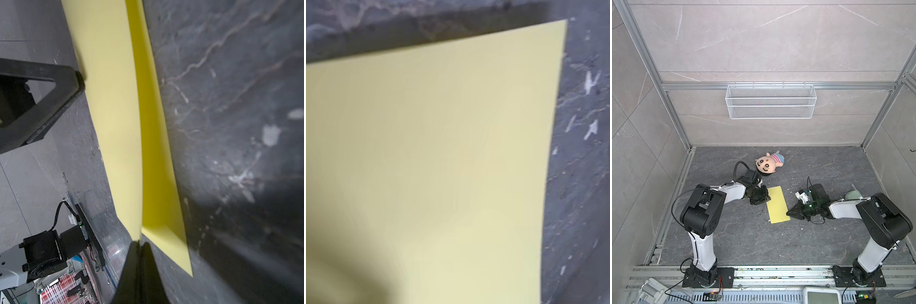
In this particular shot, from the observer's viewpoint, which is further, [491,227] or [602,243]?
[602,243]

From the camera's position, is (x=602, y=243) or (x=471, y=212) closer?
(x=471, y=212)

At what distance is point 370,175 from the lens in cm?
8.4

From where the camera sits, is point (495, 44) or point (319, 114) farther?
point (495, 44)

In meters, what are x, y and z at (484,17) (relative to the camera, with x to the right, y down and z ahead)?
(0.006, -0.035, 0.102)

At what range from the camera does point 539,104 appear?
0.132 metres

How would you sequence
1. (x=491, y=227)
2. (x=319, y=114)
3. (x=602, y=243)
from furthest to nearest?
(x=602, y=243)
(x=491, y=227)
(x=319, y=114)

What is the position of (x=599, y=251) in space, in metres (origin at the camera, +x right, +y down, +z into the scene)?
(0.082, 0.056, 0.238)

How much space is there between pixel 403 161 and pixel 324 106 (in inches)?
1.04

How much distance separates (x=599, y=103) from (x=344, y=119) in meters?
0.131

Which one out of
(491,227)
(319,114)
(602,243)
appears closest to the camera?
(319,114)

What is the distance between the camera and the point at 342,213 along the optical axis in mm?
81

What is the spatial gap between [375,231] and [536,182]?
7.5 cm

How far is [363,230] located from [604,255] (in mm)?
201

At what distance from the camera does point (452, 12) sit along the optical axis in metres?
0.092

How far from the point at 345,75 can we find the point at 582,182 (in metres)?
0.143

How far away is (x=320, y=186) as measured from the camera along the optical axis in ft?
0.245

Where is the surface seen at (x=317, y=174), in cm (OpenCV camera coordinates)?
(-3.1, 0.4, 7.3)

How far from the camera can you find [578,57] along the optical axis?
14.8 cm

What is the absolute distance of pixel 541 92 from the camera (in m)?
0.131

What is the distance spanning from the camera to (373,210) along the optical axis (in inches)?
3.43

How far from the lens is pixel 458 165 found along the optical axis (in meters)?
0.107
